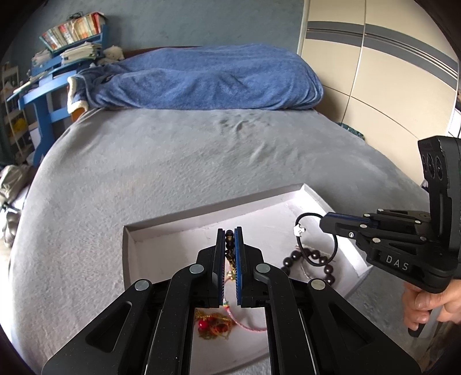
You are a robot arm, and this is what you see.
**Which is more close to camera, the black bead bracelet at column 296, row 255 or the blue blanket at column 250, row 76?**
the black bead bracelet

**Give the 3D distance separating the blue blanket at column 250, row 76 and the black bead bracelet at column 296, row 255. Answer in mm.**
914 mm

